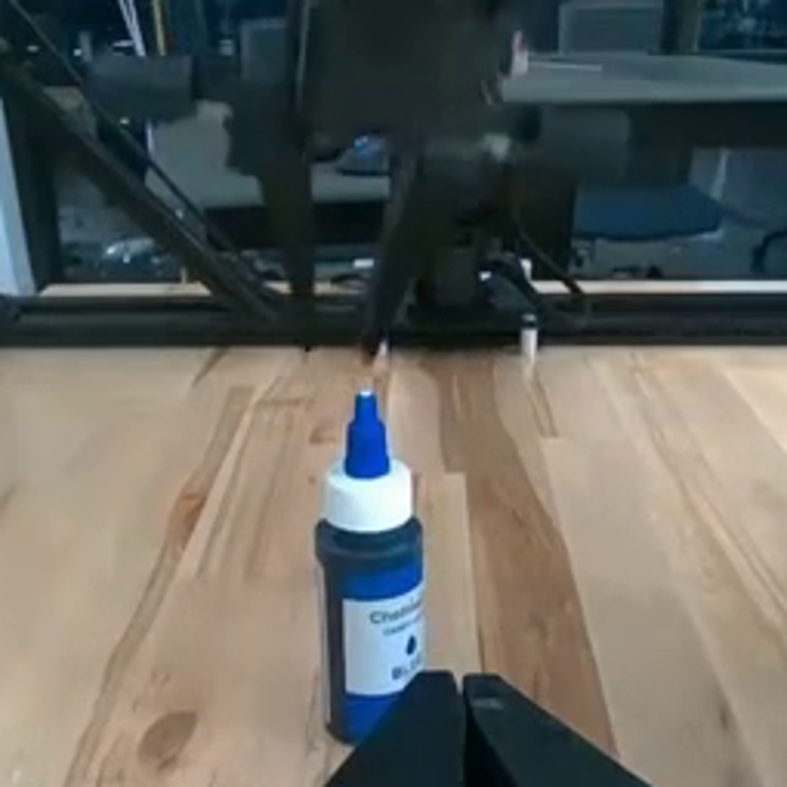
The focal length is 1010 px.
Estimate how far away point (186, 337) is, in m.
0.750
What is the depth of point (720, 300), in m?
0.770
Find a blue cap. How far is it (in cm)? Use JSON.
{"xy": [365, 461], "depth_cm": 30.3}
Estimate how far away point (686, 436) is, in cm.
57.8
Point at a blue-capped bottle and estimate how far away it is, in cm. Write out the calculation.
Position in the image: (365, 535)
Edges: (323, 567), (421, 564)
Apparent span = sqrt((421 - 323)^2 + (567 - 564)^2) = 98 px
True span: about 3.1 cm
Depth = focal length * true span / apparent span = 1010 * 3.1 / 98 = 31.9 cm
